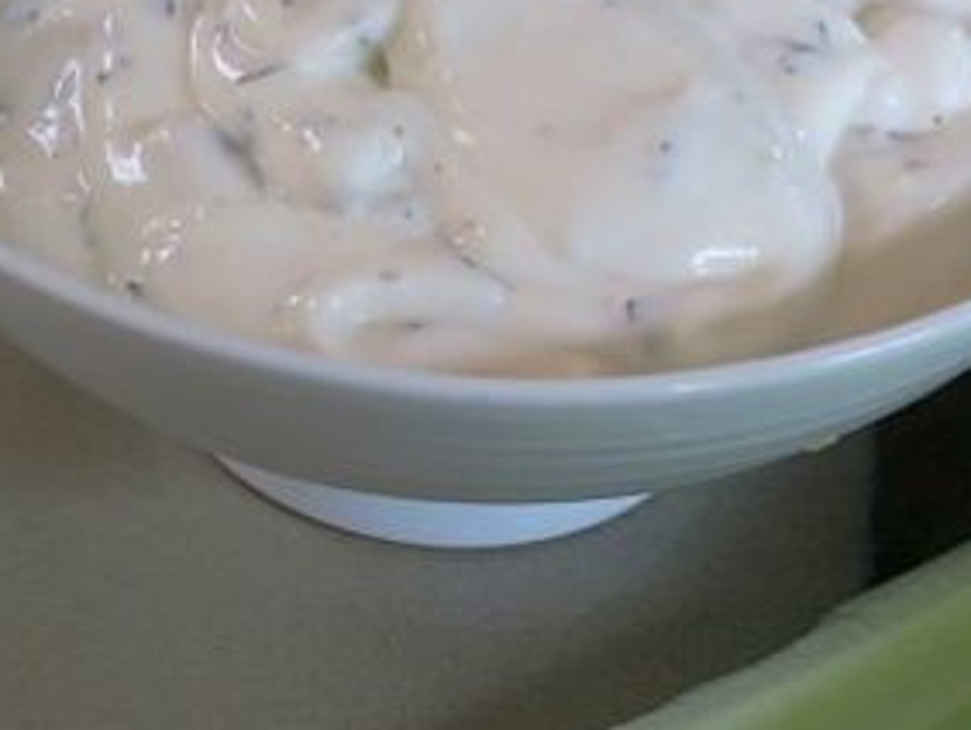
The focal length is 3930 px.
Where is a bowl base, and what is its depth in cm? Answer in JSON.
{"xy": [432, 514], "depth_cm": 32.3}
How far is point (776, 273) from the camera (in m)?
0.307
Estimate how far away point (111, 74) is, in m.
0.319
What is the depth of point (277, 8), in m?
0.318
